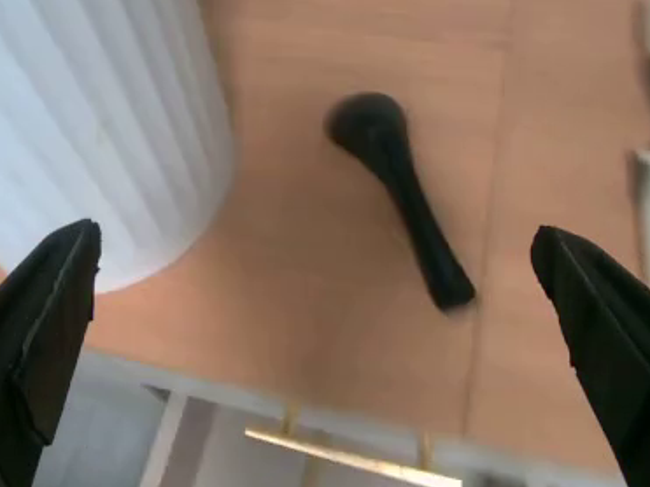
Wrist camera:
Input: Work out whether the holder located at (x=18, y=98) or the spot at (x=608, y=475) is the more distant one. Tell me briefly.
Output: The spot at (x=608, y=475), I'd say.
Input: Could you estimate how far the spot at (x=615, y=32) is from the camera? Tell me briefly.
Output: Maybe 383 millimeters.
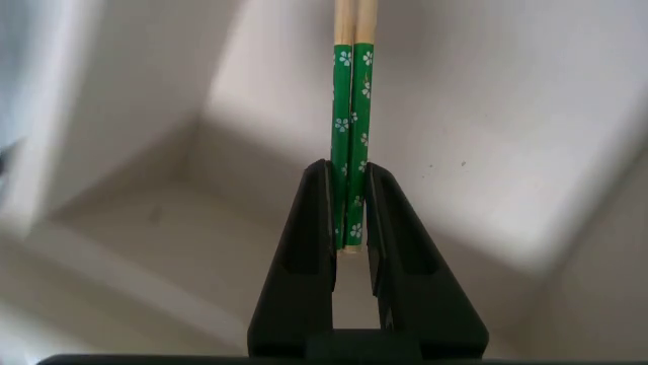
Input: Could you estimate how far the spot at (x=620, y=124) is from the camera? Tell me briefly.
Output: Maybe 227 millimeters.
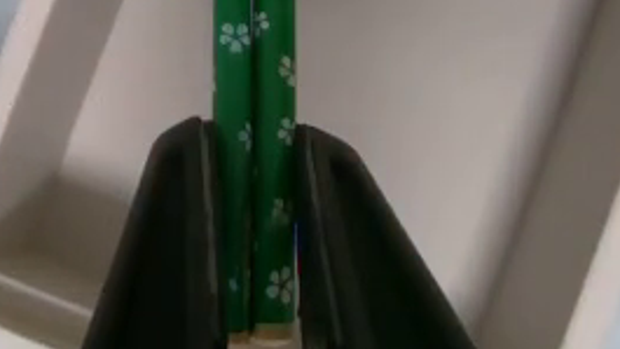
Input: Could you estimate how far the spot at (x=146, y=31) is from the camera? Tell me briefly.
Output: Maybe 528 millimeters.
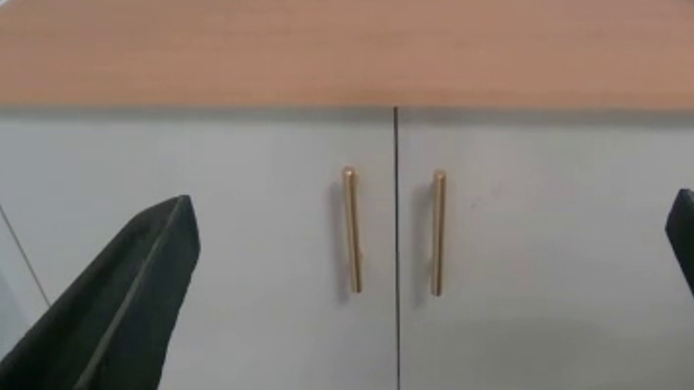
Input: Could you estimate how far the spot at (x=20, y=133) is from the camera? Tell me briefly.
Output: Maybe 559 millimeters.
